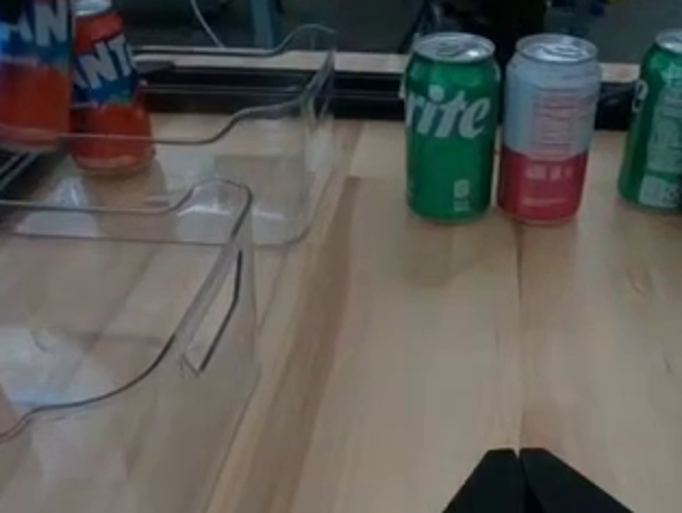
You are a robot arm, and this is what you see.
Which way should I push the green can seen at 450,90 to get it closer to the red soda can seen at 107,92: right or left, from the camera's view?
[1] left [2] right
[1] left
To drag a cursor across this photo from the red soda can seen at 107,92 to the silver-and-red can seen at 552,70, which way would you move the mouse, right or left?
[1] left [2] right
[2] right
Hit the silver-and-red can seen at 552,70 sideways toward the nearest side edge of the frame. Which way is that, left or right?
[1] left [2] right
[2] right
